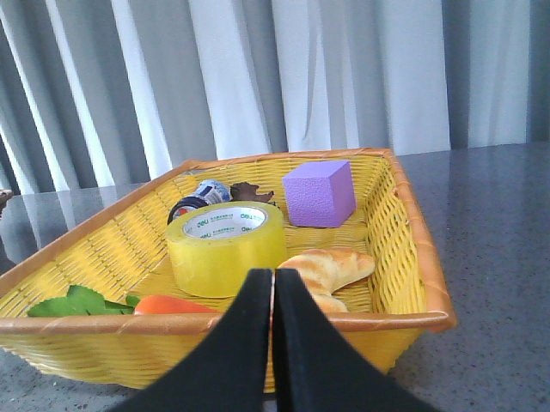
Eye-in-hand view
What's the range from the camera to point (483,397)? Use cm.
24.1 cm
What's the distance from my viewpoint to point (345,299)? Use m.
0.335 m
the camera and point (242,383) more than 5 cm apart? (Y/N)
Y
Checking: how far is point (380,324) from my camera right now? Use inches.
7.6 in
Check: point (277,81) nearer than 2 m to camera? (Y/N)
Y
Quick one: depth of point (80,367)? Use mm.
252 mm
